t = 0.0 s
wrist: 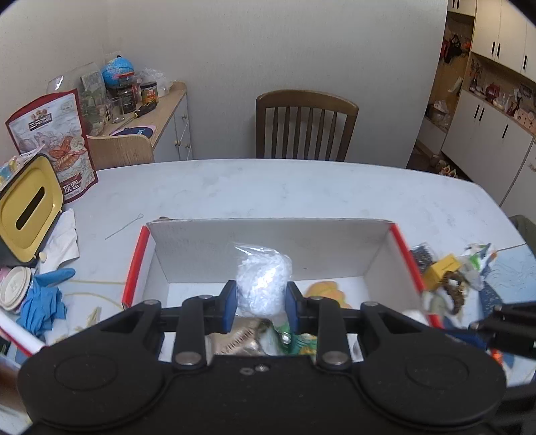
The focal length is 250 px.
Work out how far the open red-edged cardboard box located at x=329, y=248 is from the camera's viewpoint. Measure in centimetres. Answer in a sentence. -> It's roughly 25.7cm from the lens.
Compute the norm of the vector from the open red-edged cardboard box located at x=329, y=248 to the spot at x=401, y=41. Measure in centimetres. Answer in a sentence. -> It comes to 102.7cm.
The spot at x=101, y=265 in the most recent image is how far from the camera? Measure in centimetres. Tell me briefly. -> Close to 26.4cm.
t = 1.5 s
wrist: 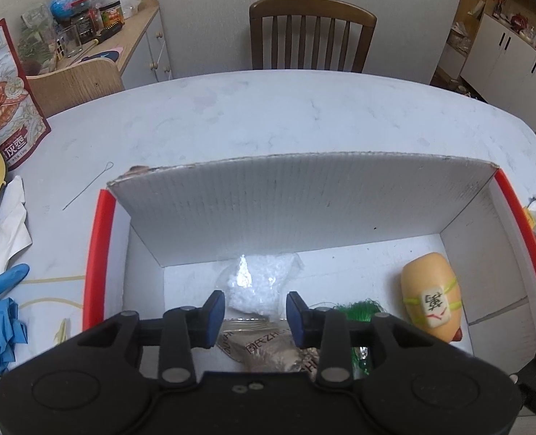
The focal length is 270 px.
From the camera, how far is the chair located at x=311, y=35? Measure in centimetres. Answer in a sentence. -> The chair located at x=311, y=35 sits about 72.9cm away.
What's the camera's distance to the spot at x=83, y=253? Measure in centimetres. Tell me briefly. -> 18.2cm or so.
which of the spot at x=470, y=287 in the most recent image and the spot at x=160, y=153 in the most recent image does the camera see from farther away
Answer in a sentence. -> It's the spot at x=160, y=153 in the most recent image.
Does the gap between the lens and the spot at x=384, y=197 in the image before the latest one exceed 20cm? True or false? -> true
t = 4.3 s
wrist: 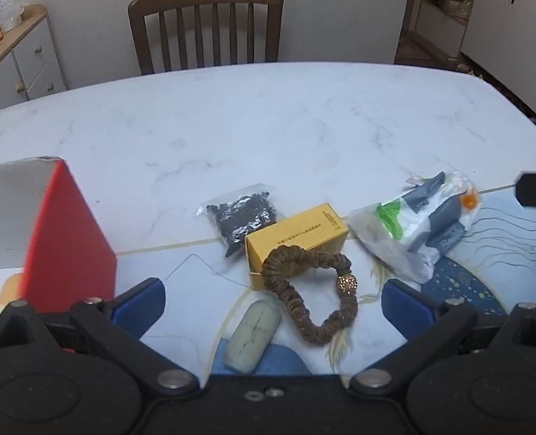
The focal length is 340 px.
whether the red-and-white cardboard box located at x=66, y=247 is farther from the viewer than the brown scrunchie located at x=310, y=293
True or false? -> false
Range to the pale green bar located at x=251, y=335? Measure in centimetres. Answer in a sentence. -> It's about 19.7cm away.
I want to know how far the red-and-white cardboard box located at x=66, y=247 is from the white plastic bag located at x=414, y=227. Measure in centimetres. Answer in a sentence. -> I'd say 23.7cm.
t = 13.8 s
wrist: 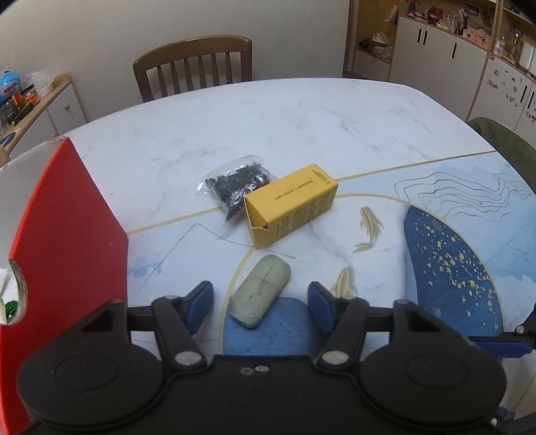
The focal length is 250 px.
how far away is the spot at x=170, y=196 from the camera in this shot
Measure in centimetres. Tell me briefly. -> Roughly 22.0cm from the viewpoint.
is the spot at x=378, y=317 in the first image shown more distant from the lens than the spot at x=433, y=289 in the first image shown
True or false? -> false
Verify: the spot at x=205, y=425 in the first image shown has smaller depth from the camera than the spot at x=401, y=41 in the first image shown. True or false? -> true
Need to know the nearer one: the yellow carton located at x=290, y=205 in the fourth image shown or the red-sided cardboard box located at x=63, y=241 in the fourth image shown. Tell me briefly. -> The red-sided cardboard box, I think.
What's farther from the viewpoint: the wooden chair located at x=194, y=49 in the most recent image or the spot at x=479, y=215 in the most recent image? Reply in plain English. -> Looks like the wooden chair located at x=194, y=49 in the most recent image.
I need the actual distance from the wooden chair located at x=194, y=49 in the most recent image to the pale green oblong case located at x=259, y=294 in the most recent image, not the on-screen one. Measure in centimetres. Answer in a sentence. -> That's roughly 84.4cm.
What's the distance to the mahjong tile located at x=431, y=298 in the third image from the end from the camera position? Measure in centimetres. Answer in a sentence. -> It's about 15.1cm away.
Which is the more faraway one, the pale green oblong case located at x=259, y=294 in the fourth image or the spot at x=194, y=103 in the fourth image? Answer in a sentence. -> It would be the spot at x=194, y=103 in the fourth image.
